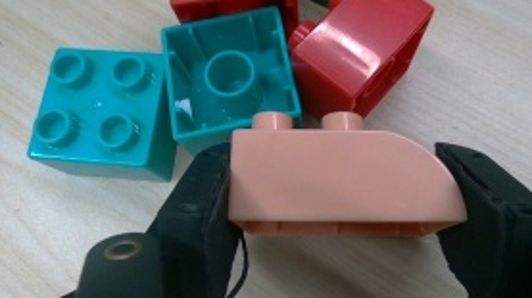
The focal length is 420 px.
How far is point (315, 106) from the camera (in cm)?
10.1
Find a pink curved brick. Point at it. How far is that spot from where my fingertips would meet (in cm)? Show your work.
Where the fingertips would meet: pixel (335, 178), depth ~ 11.2 cm
Pink curved brick: pixel (342, 177), depth ~ 7.5 cm
Forward = object depth - fingertip depth = 7.5 - 11.2 = -3.7 cm
Right of the fingertips ~ -0.2 cm
Down from the fingertips ~ -0.3 cm
Straight-line distance = sqrt(forward**2 + right**2 + down**2) = sqrt((-3.7)**2 + (-0.2)**2 + (-0.3)**2) = 3.7 cm
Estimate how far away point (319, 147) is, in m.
0.08
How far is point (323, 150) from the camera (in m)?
0.08
